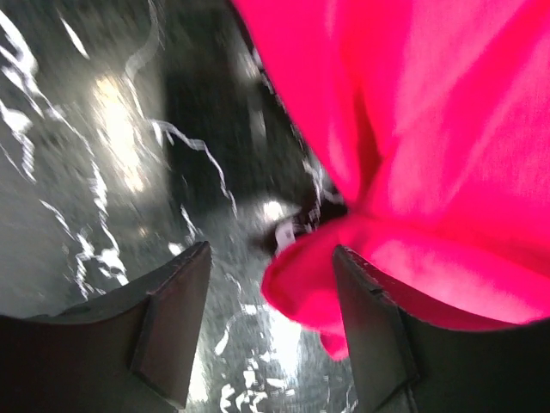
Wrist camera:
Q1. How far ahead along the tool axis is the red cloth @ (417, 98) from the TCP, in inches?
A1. 1.3

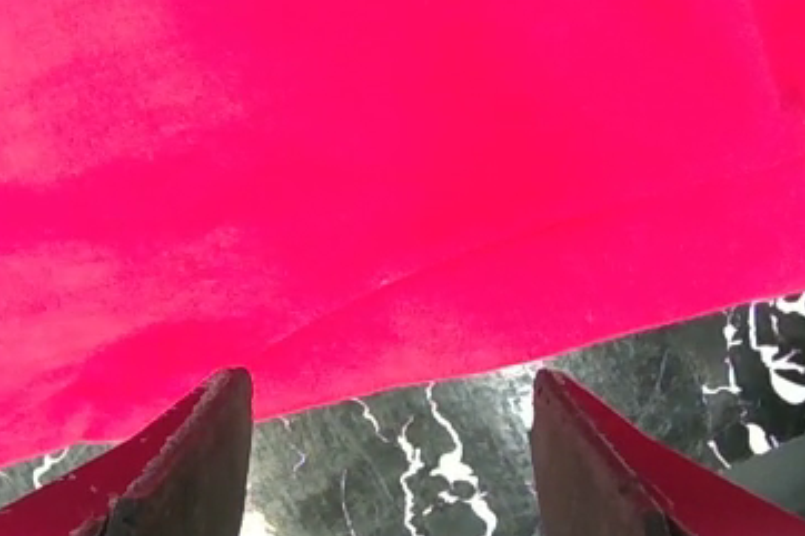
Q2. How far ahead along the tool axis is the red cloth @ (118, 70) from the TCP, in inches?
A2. 3.5

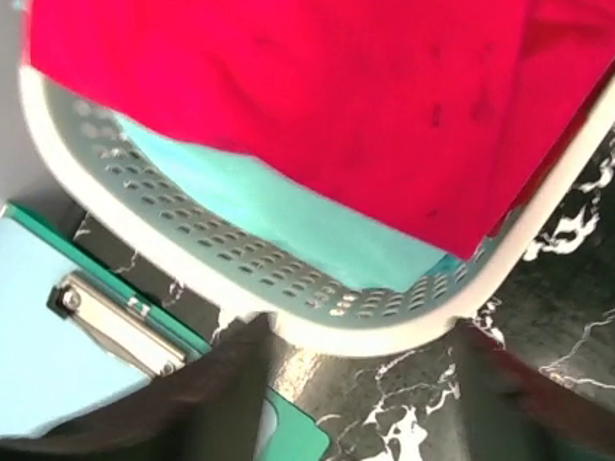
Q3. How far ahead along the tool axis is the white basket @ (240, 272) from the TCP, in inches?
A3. 2.9

